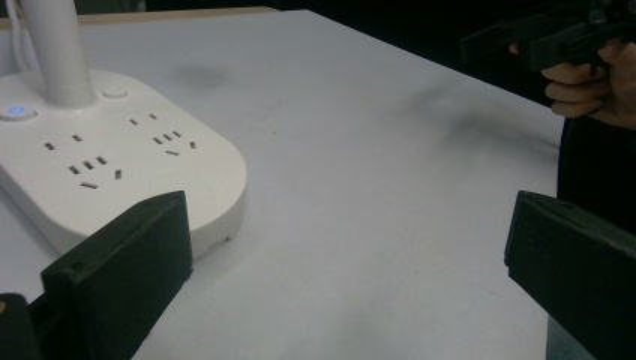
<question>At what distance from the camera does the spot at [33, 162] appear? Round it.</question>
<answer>16 cm.</answer>
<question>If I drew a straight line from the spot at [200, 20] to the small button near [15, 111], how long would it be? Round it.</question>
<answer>34 cm.</answer>
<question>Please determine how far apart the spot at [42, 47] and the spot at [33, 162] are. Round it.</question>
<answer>7 cm.</answer>
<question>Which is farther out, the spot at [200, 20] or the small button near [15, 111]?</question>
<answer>The spot at [200, 20].</answer>
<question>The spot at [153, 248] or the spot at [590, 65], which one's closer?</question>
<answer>The spot at [153, 248].</answer>
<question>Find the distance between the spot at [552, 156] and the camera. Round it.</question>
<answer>37 cm.</answer>
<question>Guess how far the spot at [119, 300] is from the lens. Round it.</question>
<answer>6 cm.</answer>
